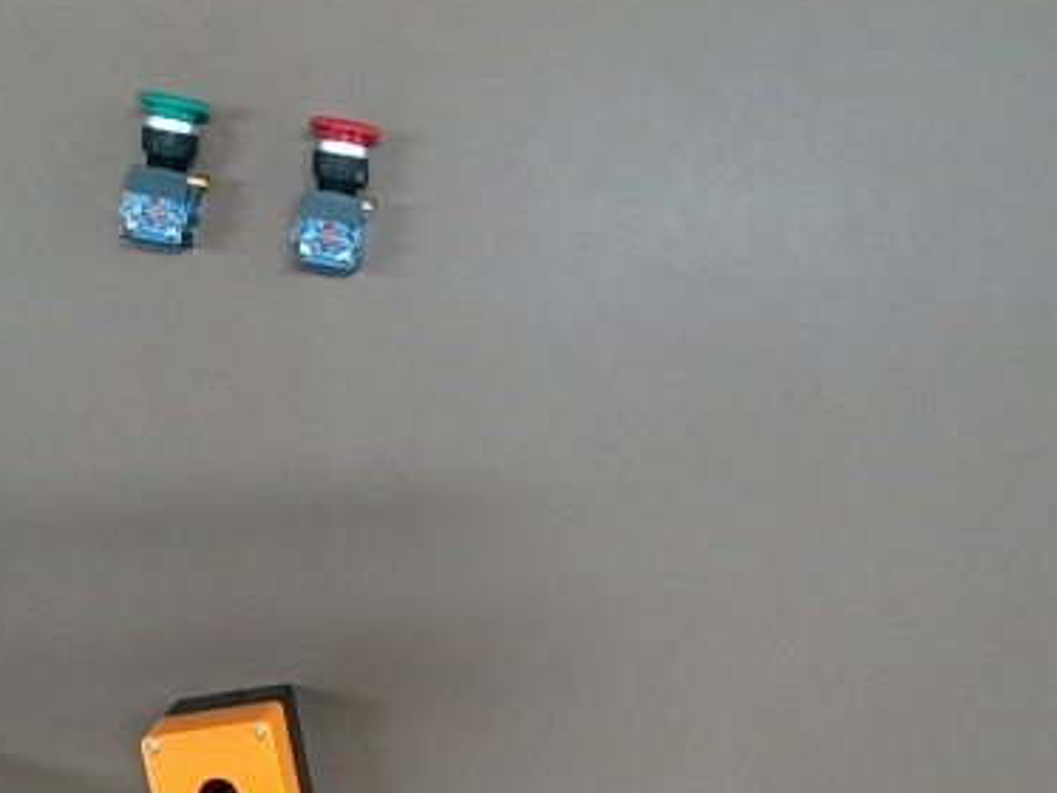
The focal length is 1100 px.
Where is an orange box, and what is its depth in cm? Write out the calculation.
Position in the image: (228, 751)
Edges: (150, 791), (307, 767)
Size in pixels = sqrt((307 - 150)**2 + (791 - 767)**2) = 159 px
True size ~ 8.6 cm
Depth = focal length * true size / size in pixels = 1100 * 8.6 / 159 = 59.5 cm
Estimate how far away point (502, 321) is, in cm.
61.3
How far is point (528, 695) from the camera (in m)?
0.645
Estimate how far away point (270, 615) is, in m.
0.641
